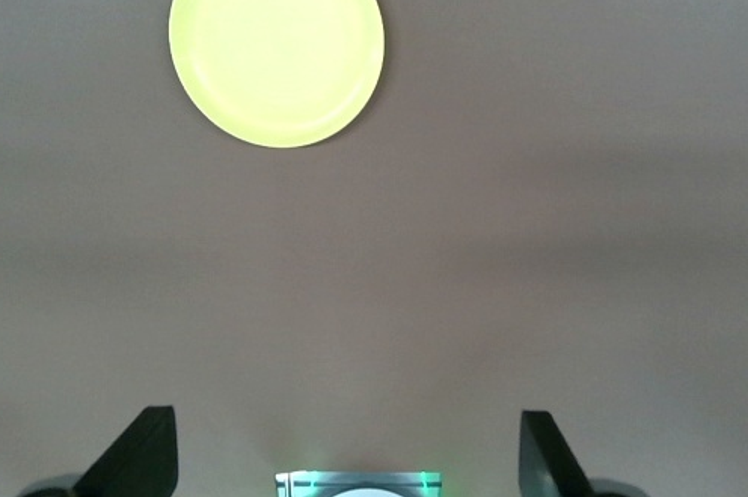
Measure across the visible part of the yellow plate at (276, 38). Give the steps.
Actual size ≈ 18.4 cm
Opposite edges: (169, 36), (383, 36)
Size in the image = 383 − 169 = 214 px
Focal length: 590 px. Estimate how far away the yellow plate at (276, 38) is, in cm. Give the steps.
Distance from the camera = focal length × actual size / size in the image = 590 × 18.4 / 214 = 50.7 cm
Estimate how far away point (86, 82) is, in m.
0.524
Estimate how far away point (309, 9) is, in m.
0.505
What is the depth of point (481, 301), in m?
0.600
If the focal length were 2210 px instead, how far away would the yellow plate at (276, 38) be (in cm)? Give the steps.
Distance from the camera = focal length × actual size / size in the image = 2210 × 18.4 / 214 = 190.0 cm
